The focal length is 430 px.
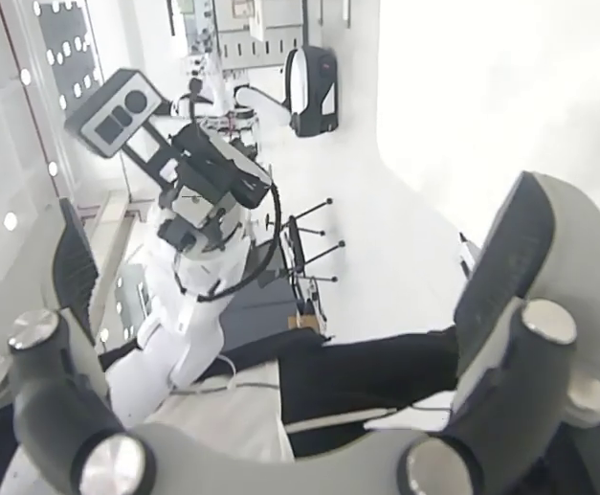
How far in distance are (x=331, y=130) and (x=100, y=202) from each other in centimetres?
466.5

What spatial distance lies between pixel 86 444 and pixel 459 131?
18.80 inches

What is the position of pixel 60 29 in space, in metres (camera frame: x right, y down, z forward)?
(-3.447, -3.137, 5.474)

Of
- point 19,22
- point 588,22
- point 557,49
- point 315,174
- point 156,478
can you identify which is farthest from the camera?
point 19,22

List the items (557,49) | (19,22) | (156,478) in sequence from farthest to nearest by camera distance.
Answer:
1. (19,22)
2. (557,49)
3. (156,478)

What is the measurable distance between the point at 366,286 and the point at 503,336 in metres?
3.137

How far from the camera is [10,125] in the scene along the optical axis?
5322 millimetres

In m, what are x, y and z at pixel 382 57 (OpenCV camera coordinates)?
(0.128, -0.298, 0.627)

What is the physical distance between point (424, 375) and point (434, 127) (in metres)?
0.645

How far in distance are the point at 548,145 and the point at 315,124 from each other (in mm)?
2792

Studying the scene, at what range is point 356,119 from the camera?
2745 millimetres

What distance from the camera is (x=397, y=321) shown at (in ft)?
8.744

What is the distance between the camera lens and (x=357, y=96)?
103.53 inches

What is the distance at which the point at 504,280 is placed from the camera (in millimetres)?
88

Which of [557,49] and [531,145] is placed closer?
[557,49]

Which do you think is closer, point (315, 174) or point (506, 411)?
point (506, 411)

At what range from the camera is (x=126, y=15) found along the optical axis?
18.565 ft

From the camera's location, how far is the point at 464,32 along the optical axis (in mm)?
418

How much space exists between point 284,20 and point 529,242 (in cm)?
376.0

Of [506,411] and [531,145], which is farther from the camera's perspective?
[531,145]

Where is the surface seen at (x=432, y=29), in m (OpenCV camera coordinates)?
(0.157, -0.262, 0.475)

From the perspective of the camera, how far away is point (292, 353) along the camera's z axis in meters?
0.997

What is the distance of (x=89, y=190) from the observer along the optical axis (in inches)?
249.80
